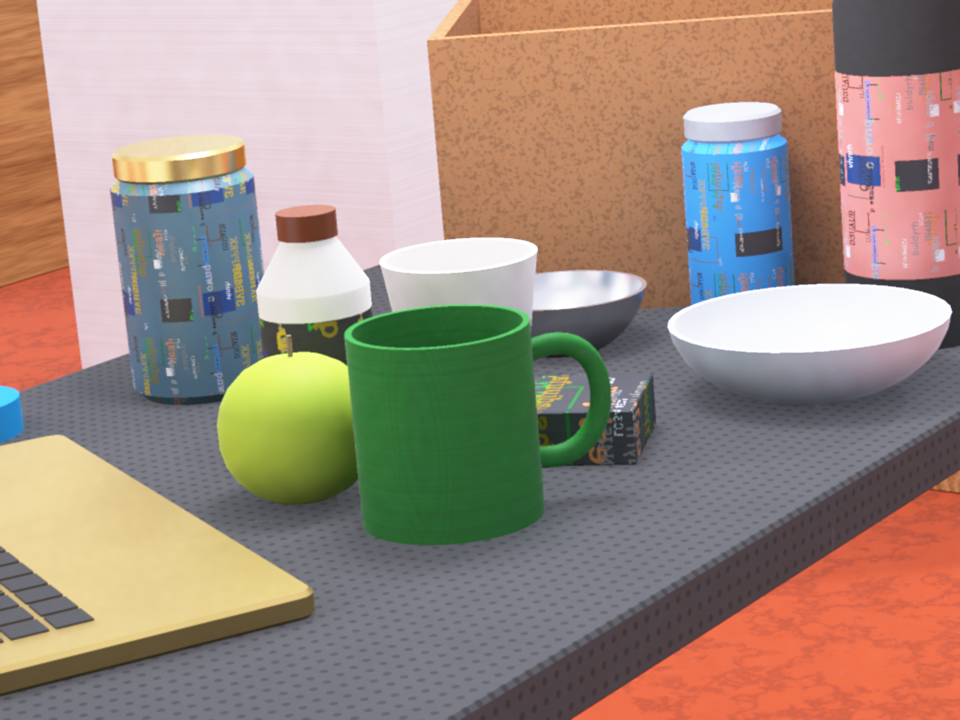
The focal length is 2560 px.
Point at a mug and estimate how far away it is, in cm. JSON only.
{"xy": [457, 421], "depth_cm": 111.4}
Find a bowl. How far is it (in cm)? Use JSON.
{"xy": [810, 329], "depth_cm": 137.9}
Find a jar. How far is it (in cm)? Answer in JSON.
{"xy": [188, 265], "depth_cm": 137.6}
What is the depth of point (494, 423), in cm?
112.1
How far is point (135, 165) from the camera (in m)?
1.37
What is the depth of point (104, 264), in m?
3.18
